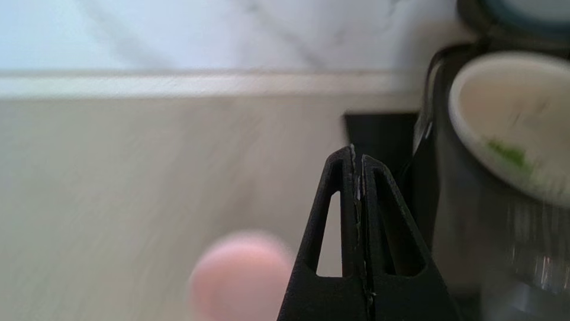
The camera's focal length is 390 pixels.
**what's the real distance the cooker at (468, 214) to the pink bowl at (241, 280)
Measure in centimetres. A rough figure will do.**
27 centimetres.

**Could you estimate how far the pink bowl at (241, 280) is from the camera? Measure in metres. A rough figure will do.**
0.46 metres.

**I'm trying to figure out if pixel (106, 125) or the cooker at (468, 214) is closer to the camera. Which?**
The cooker at (468, 214).

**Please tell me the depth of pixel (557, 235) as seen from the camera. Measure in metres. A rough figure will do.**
0.32 metres.

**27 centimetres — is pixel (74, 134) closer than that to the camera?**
Nope.

